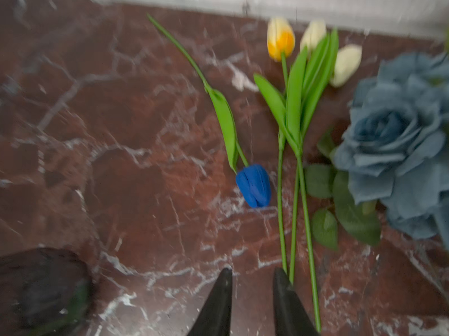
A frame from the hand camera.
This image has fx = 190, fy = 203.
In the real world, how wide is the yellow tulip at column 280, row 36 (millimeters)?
32 mm

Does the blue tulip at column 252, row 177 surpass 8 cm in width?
no

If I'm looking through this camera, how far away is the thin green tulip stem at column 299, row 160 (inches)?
8.5 in

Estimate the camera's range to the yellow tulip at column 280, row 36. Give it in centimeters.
22.2 cm

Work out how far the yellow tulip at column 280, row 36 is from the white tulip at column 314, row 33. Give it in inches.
1.6 in

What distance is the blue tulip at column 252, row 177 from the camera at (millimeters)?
199 mm

